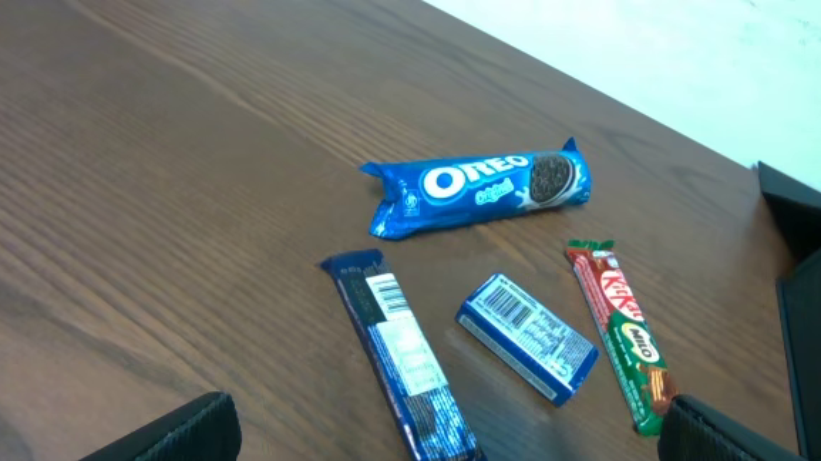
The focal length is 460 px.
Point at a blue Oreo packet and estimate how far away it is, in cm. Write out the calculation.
Location: (447, 192)
Edge pixels: (474, 157), (482, 220)
Size in the image = sqrt((482 - 474)^2 + (220 - 157)^2) = 64 px
Physical size: about 4.4 cm
Depth = focal length * physical size / size in the image = 460 * 4.4 / 64 = 31.6 cm
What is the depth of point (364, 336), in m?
0.23
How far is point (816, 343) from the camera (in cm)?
31.9
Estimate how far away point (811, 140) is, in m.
0.53
